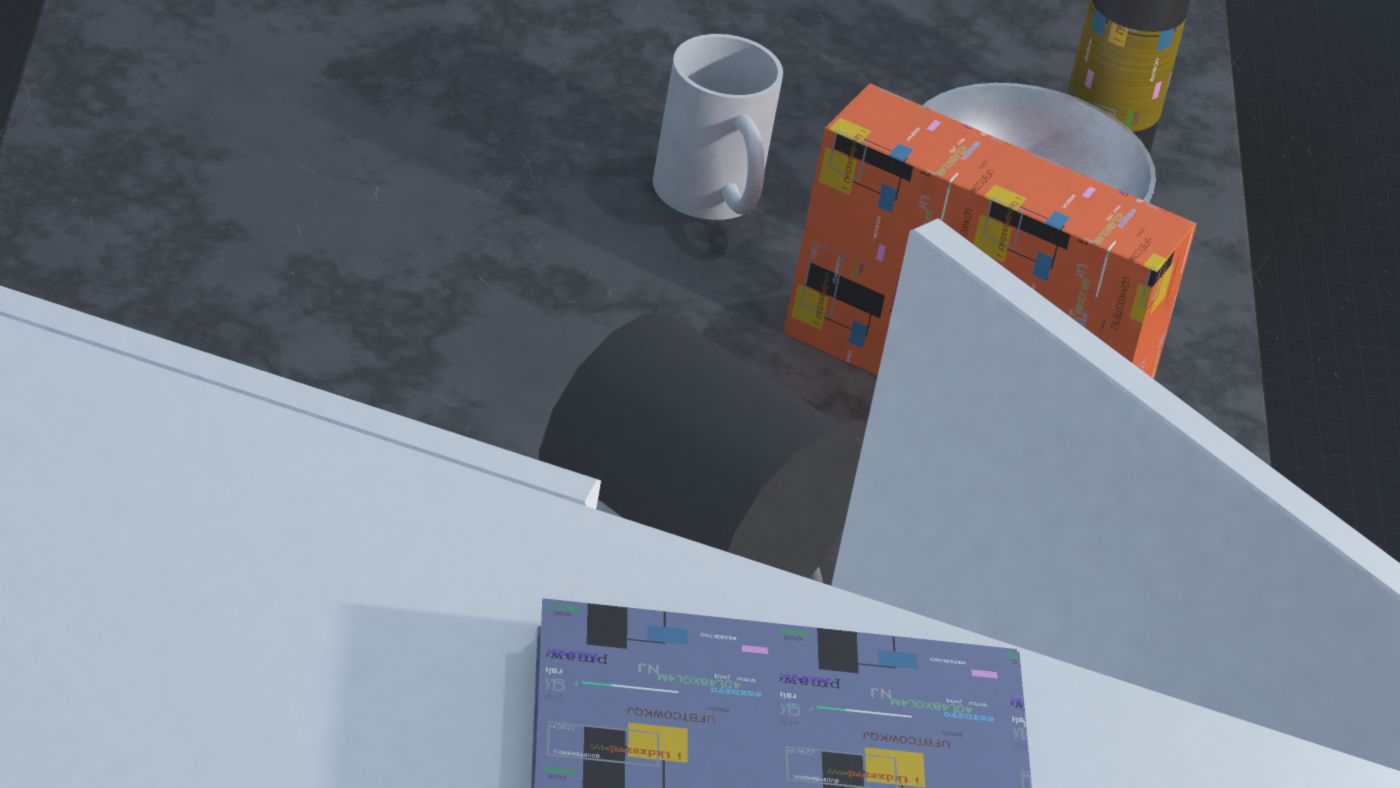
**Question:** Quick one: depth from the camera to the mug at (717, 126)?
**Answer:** 2.47 m.

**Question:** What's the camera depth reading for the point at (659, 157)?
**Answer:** 2.52 m.

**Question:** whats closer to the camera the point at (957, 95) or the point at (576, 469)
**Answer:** The point at (576, 469).

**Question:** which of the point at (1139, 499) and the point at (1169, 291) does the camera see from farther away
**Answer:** The point at (1169, 291).

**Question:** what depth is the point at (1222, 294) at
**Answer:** 2.53 m.

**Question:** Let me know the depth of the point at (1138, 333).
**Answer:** 2.31 m.

